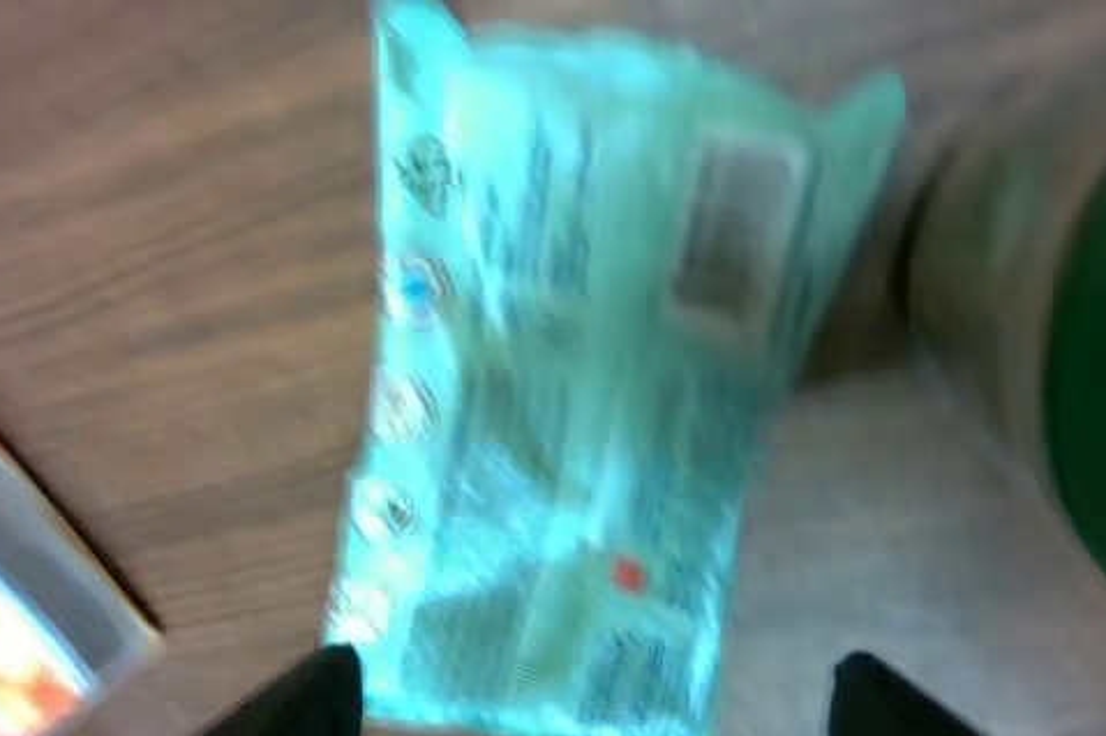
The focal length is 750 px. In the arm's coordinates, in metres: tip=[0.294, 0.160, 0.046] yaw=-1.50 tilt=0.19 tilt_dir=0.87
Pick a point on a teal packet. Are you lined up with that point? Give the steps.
Teal packet: pixel (562, 395)
Where the gripper would land: (636, 535)
Offset right in the picture ≈ -0.014 m
Offset up in the picture ≈ 0.025 m
Picture right, in the arm's axes = (cos(yaw), sin(yaw)) = (cos(-1.50), sin(-1.50)) = (0.071, -0.997)
Picture up, in the arm's axes = (-sin(yaw), cos(yaw)) = (0.997, 0.071)
Move = offset right × picture right + offset up × picture up = -0.014 × (0.071, -0.997) + 0.025 × (0.997, 0.071) = (0.024, 0.016) m
Target = tip + move = (0.294, 0.160) + (0.024, 0.016) = (0.318, 0.176) m
Distance to move = √(0.024² + 0.016²) = 0.029 m
Lined up (within 0.02 m)? 0.029 ≥ 0.02, so no
